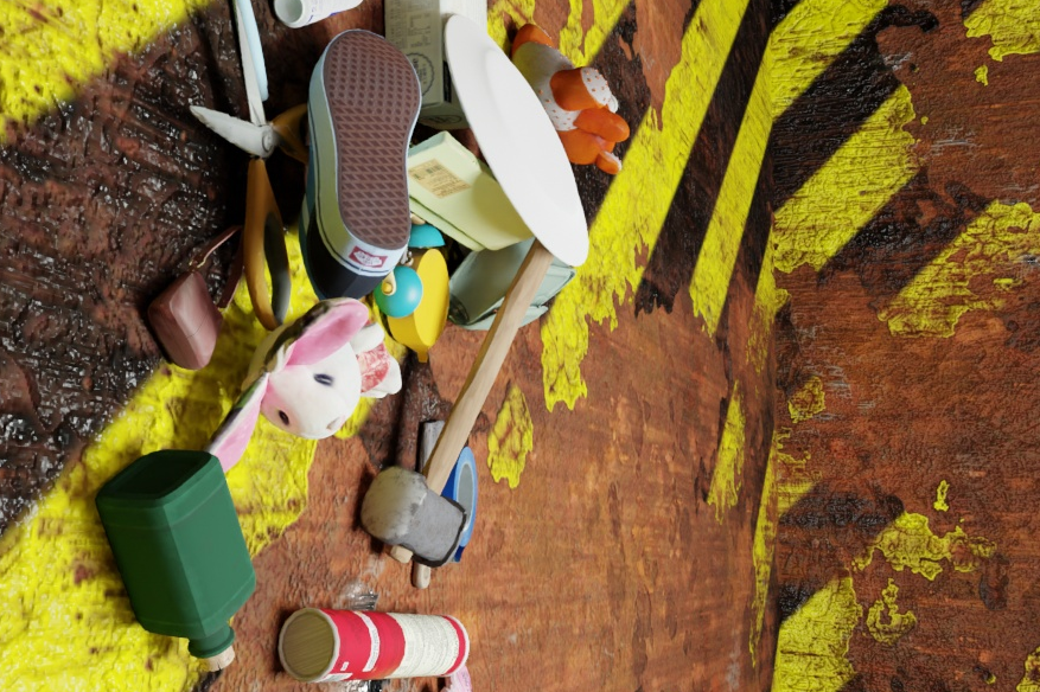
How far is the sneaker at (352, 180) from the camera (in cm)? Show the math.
Edge pixels: (369, 31), (350, 298)
Actual size across the line of sight ≈ 19.6 cm
Size in pixels = sqrt((369 - 350)^2 + (298 - 31)^2) = 268 px
Focal length ≈ 1090 px
Distance = focal length * actual size / size in pixels = 1090 * 19.6 / 268 = 79.7 cm
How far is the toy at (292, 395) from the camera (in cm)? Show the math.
Edge pixels: (206, 449), (384, 331)
Actual size across the line of sight ≈ 14.7 cm
Size in pixels = sqrt((384 - 206)^2 + (449 - 331)^2) = 214 px
Distance = focal length * actual size / size in pixels = 1090 * 14.7 / 214 = 74.9 cm
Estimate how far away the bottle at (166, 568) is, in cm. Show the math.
Edge pixels: (148, 454), (215, 656)
Actual size across the line of sight ≈ 12.5 cm
Size in pixels = sqrt((215 - 148)^2 + (656 - 454)^2) = 213 px
Distance = focal length * actual size / size in pixels = 1090 * 12.5 / 213 = 64.0 cm
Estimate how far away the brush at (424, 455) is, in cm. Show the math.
Edge pixels: (432, 421), (419, 588)
Actual size across the line of sight ≈ 15.0 cm
Size in pixels = sqrt((432 - 419)^2 + (588 - 421)^2) = 168 px
Distance = focal length * actual size / size in pixels = 1090 * 15.0 / 168 = 97.3 cm
